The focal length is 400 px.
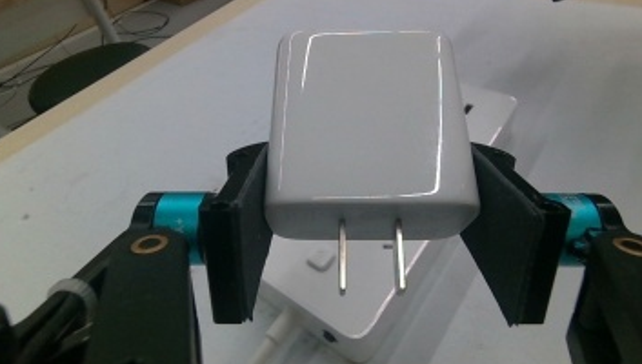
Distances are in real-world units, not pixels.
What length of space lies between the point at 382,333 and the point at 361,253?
0.135 ft

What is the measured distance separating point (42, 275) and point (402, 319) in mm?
235

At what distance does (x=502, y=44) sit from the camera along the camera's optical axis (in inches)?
15.45

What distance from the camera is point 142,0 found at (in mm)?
2520

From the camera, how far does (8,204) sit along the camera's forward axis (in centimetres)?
32.2

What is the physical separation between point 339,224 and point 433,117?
0.034 metres

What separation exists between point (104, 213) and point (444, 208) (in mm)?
286

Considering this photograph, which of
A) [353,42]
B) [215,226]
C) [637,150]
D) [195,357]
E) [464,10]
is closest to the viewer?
[195,357]

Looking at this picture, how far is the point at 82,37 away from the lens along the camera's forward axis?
84.64 inches

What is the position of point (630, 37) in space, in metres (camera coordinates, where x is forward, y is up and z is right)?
(0.373, 0.143, 0.305)

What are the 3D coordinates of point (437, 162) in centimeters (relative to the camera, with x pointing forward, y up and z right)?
(8.8, 0.4, 2.6)

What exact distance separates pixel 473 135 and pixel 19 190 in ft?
1.188

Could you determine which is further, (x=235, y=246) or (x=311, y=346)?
(x=311, y=346)

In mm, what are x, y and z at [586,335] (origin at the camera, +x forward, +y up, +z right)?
(70, -28, 48)

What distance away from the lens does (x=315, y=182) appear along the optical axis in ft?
0.285

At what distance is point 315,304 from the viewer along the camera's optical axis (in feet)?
0.640

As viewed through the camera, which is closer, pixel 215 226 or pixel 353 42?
pixel 215 226

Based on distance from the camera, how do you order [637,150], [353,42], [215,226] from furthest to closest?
1. [637,150]
2. [353,42]
3. [215,226]

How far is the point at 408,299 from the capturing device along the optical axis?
213mm

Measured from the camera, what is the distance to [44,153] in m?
0.364

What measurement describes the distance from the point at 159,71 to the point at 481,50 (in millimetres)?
349

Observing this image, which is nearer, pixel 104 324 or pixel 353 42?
pixel 104 324

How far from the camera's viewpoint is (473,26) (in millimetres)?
425
